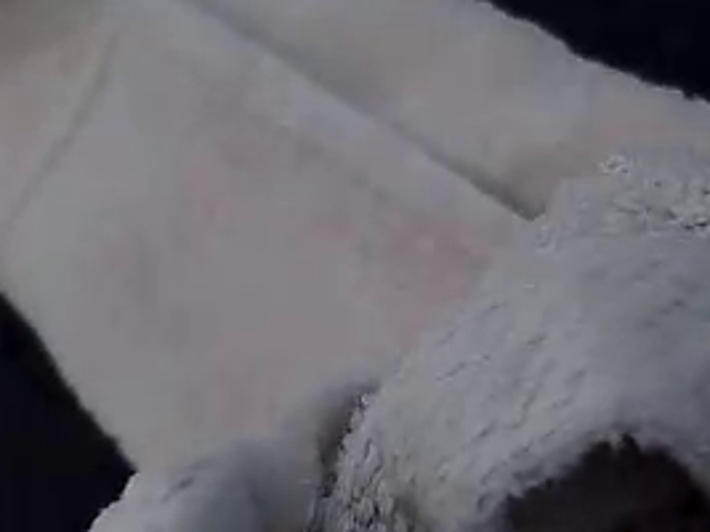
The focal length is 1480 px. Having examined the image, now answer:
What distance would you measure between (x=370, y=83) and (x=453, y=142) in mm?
23

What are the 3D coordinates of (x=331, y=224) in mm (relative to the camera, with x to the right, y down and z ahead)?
(-4, -6, 218)

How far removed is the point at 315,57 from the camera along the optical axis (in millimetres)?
245

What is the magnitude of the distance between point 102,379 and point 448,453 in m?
0.123

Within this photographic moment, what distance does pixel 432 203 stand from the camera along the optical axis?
8.25 inches

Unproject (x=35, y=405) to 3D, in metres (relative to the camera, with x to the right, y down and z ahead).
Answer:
(-0.062, 0.026, 0.279)

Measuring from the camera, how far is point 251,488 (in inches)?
4.80

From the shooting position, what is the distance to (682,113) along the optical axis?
22.0 cm

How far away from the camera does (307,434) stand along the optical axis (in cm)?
12.9

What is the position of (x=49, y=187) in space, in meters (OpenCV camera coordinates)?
(-0.053, -0.014, 0.251)

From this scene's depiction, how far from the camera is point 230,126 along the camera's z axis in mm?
237

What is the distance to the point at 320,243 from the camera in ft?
0.716

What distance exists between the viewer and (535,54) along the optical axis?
233 millimetres

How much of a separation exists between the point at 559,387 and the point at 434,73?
124 mm

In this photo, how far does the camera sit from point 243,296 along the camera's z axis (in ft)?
0.732

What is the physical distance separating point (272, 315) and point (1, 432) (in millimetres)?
88

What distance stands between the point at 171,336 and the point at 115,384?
0.040ft

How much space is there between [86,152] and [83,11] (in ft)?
0.085
